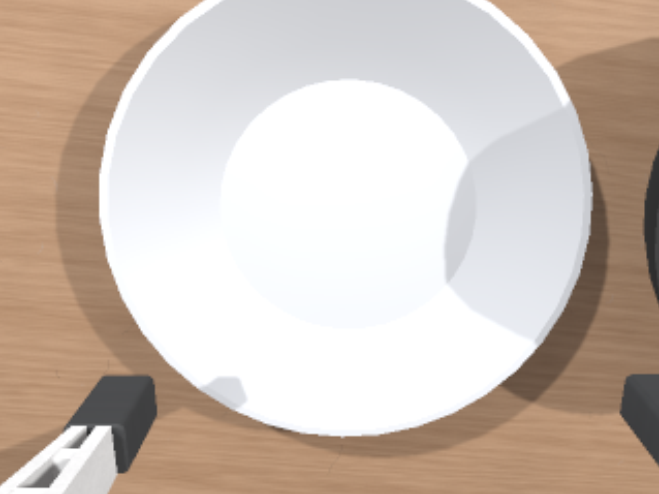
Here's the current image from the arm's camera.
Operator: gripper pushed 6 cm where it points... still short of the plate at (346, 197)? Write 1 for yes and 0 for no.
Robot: 1
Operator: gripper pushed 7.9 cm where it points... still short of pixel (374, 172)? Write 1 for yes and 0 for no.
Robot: 1
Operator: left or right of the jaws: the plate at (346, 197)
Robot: left
